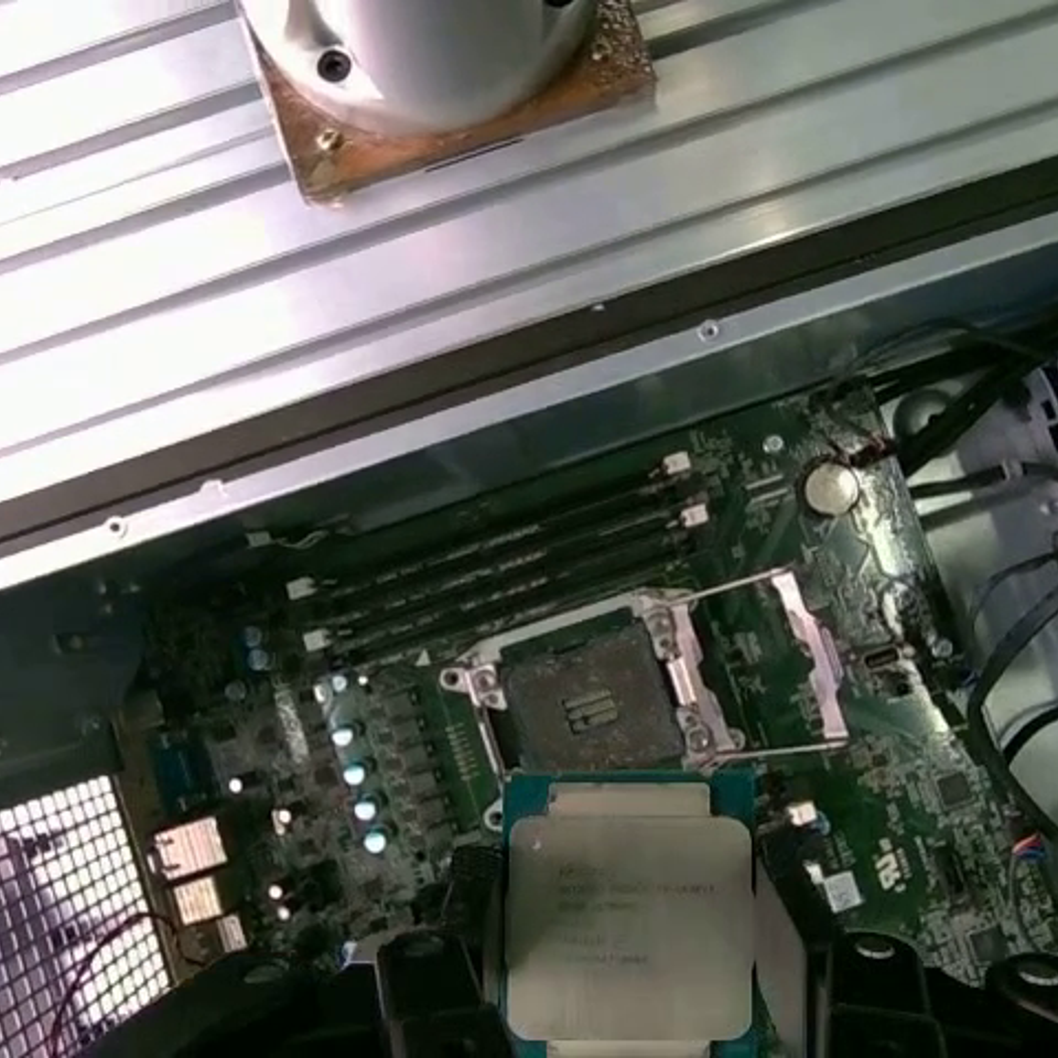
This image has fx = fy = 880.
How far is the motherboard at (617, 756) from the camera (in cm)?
32.0
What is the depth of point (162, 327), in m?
0.365
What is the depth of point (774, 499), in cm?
33.9
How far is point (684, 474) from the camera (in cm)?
33.2
